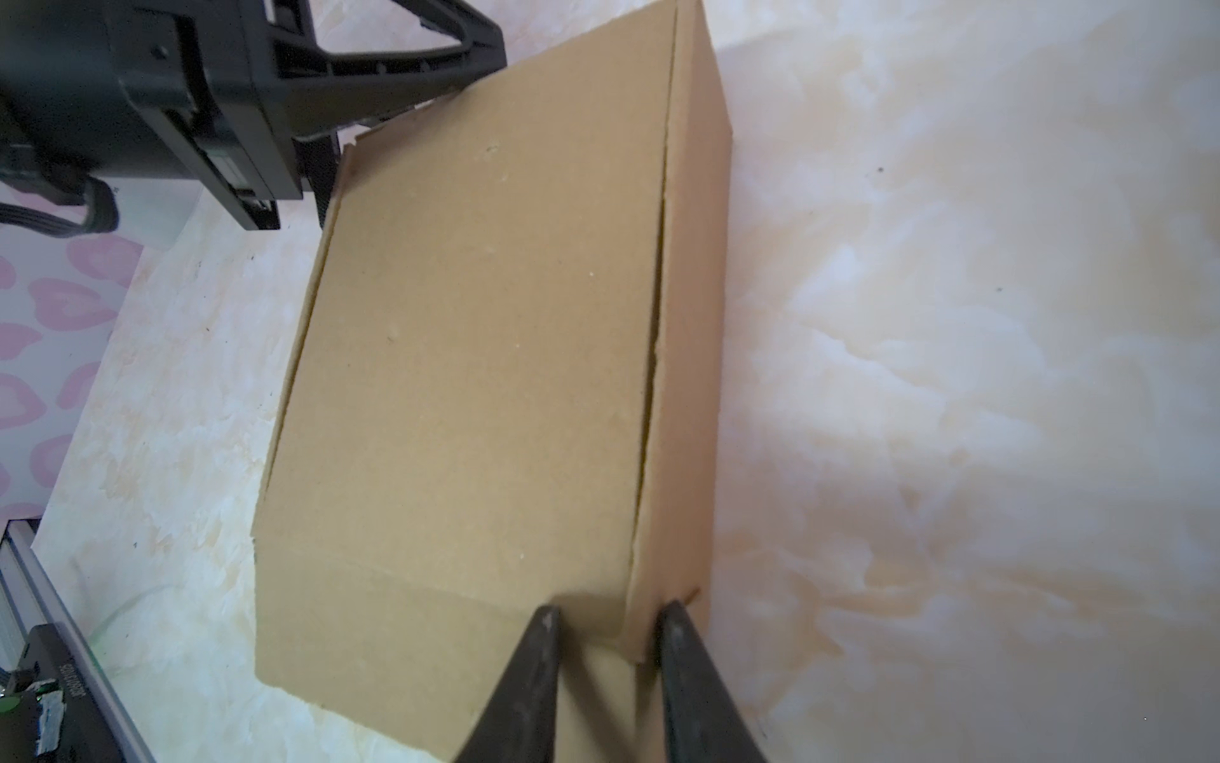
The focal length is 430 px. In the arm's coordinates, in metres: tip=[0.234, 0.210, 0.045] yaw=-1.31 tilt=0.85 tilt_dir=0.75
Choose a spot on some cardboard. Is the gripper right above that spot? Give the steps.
Cardboard: pixel (489, 478)
Where the gripper would land: (601, 627)
Error right in the image ≈ -0.029 m
Error up in the image ≈ 0.031 m
Image right, in the arm's axes = (cos(yaw), sin(yaw)) = (cos(-1.31), sin(-1.31)) = (0.258, -0.966)
Image up, in the arm's axes = (-sin(yaw), cos(yaw)) = (0.966, 0.258)
Move = error right * image right + error up * image up = -0.029 * (0.258, -0.966) + 0.031 * (0.966, 0.258) = (0.022, 0.036) m
New position = tip + move = (0.234, 0.210) + (0.022, 0.036) = (0.256, 0.246) m
Length of the move = sqrt(0.022^2 + 0.036^2) = 0.042 m
Lined up (within 0.02 m)? 0.042 >= 0.02, so no
